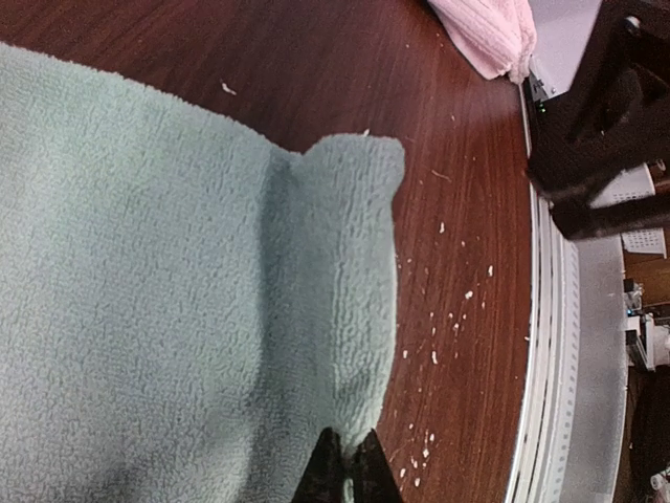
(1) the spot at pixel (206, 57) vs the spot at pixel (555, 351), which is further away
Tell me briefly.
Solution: The spot at pixel (555, 351) is further away.
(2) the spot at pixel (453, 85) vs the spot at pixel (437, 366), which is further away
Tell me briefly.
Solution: The spot at pixel (453, 85) is further away.
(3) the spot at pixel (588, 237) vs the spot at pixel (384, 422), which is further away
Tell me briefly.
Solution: The spot at pixel (384, 422) is further away.
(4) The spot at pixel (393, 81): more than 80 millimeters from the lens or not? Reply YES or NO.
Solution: YES
